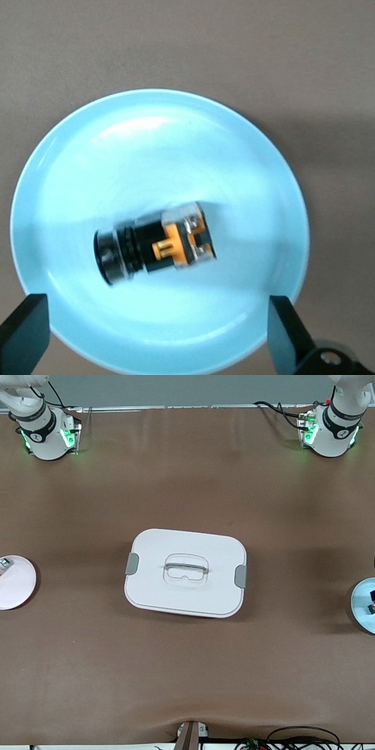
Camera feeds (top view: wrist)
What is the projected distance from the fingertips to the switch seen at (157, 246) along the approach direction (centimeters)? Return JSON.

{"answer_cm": 4.7}

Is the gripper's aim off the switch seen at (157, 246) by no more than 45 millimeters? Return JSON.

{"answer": true}

